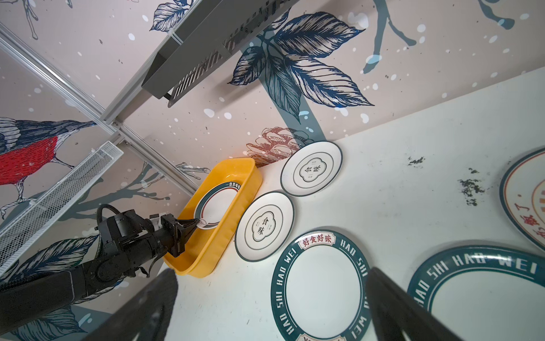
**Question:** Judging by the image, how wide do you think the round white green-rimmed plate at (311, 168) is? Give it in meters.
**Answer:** roughly 0.180 m

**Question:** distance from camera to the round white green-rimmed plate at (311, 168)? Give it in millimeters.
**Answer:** roughly 523 mm

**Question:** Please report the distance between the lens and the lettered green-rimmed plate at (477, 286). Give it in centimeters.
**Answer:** roughly 22.8 cm

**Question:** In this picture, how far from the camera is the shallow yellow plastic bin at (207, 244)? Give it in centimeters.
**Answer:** roughly 46.7 cm

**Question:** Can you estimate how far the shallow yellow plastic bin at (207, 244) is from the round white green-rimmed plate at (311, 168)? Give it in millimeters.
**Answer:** roughly 322 mm

